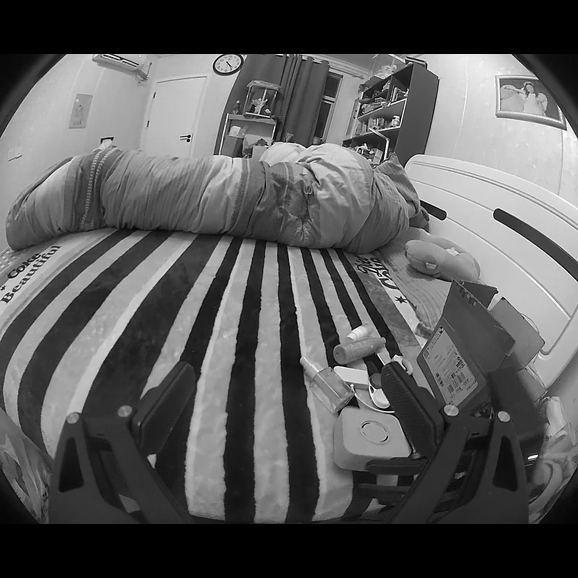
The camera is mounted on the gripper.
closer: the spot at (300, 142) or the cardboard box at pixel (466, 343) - The cardboard box at pixel (466, 343).
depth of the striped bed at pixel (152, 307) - 32.1 centimeters.
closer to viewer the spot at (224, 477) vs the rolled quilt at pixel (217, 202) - The spot at (224, 477).
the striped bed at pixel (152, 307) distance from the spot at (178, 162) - 45.2 centimeters.
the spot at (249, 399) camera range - 24.5 centimeters.
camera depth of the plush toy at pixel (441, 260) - 51.9 centimeters.
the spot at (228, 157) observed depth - 58.4 centimeters.
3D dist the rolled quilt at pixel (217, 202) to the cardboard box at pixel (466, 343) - 63.2 centimeters.
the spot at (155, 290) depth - 36.1 centimeters.
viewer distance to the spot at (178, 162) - 49.5 centimeters.
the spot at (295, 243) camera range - 68.0 centimeters.
